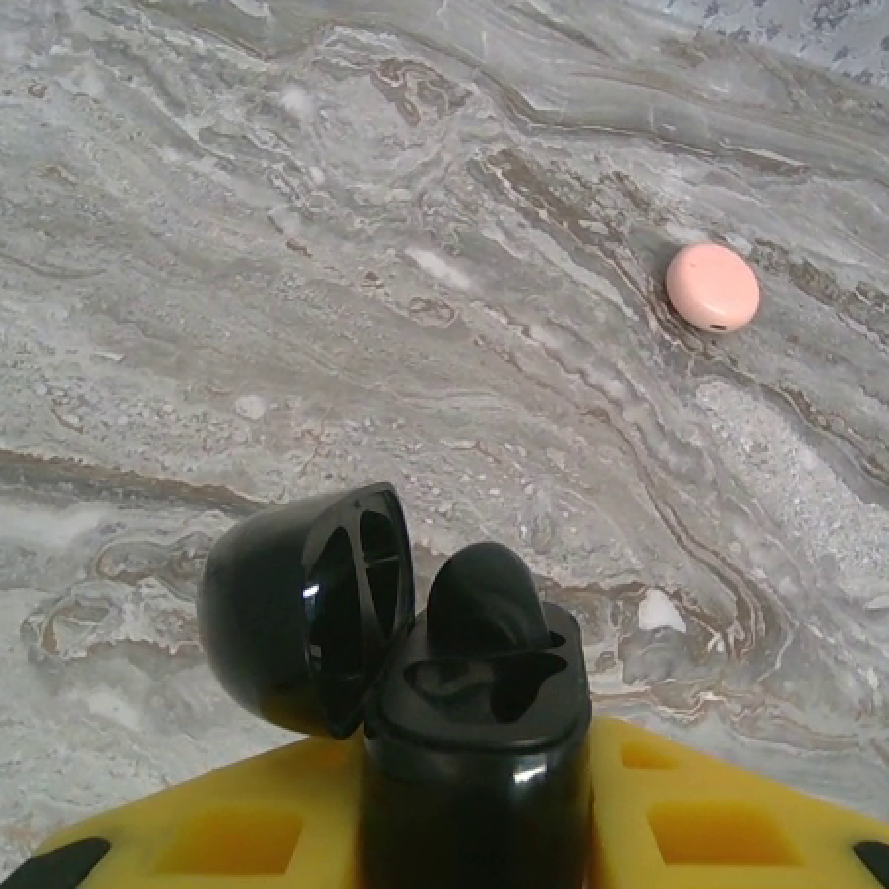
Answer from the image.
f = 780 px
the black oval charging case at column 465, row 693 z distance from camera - 7.1 cm
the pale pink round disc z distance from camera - 37.9 cm
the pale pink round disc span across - 4.8 cm
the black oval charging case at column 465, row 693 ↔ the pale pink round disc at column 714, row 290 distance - 34.9 cm
